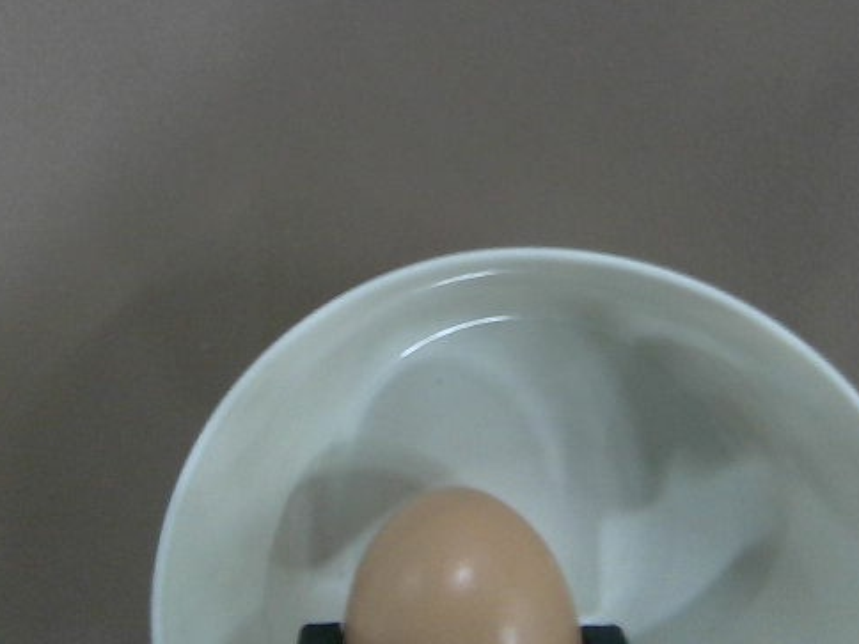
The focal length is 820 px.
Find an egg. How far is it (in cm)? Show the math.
Location: (457, 572)
Edge pixels: (359, 565), (558, 565)
Apparent span = 558 - 359 = 199 px
Real span ≈ 3.7 cm
Depth = focal length · real span / apparent span = 820 · 3.7 / 199 = 15.2 cm
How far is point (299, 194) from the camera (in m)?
0.17
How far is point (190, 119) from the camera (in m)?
0.17
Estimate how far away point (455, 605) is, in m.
0.14
